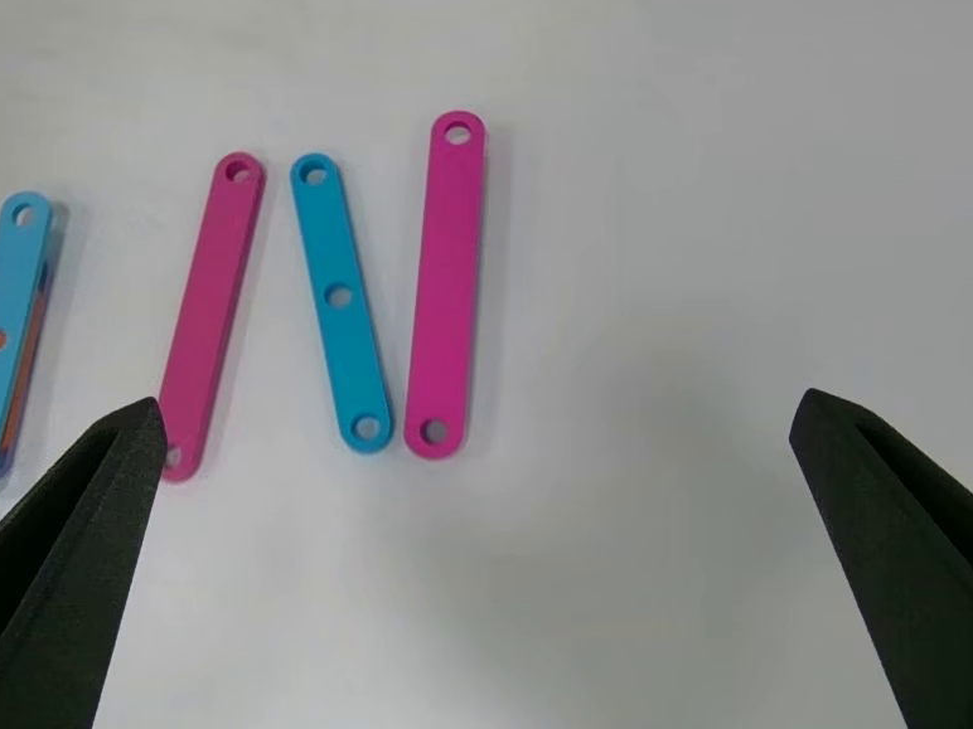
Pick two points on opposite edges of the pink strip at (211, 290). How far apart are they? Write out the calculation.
Real size ≈ 12.8 cm
Opposite edges: (168, 480), (243, 153)
Size in pixels = √((243 - 168)² + (480 - 153)²) = 335 px
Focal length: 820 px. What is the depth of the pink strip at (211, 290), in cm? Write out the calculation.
Depth = focal length × real size / size in pixels = 820 × 12.8 / 335 = 31.3 cm
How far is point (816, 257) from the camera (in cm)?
28.4
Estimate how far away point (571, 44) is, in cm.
31.7
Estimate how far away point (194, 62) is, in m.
0.33
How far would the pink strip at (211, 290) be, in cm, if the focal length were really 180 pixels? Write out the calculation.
Depth = focal length × real size / size in pixels = 180 × 12.8 / 335 = 6.9 cm
